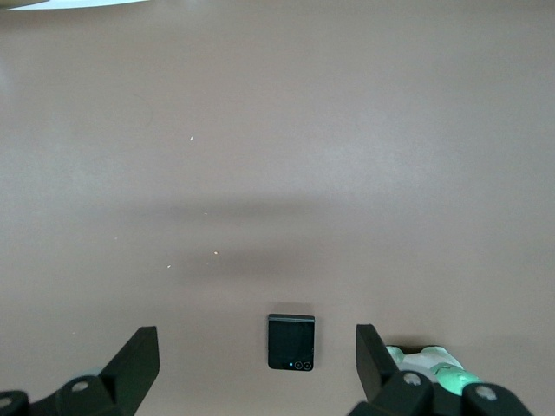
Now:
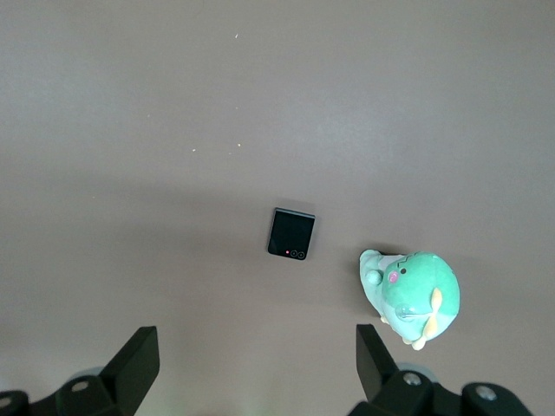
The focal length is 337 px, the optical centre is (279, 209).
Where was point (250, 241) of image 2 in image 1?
[247, 356]
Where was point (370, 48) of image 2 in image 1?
[338, 121]
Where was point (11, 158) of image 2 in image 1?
out of view
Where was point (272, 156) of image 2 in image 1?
[254, 259]
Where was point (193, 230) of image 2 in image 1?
[184, 352]
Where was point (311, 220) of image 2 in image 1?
[311, 324]
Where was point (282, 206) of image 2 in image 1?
[275, 312]
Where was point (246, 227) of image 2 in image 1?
[240, 341]
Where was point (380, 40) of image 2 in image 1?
[347, 111]
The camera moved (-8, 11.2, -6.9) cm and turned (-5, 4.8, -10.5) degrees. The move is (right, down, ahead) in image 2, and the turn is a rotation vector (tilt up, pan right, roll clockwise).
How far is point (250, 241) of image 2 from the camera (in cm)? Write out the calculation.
Same point in image 1: (247, 356)
Lens distortion: small
With the camera's turn undone = (247, 356) rotated by (5, -4.8, 10.5) degrees = (197, 314)
Parallax in y = 314 - 241 = 73 px
Pixels from centre = 314 - 209 = 105 px
Depth = (focal length × move down - pixels from centre × move ahead) / parallax = (337 × 11.2 - 105 × (-6.9)) / 73 = (3774.4 - (-724.5)) / 73 = 4498.9 / 73 = 61.6 cm
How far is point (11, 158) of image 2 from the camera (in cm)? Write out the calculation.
Same point in image 1: out of view, so can't triangulate
Estimated depth ≈ 60.2 cm
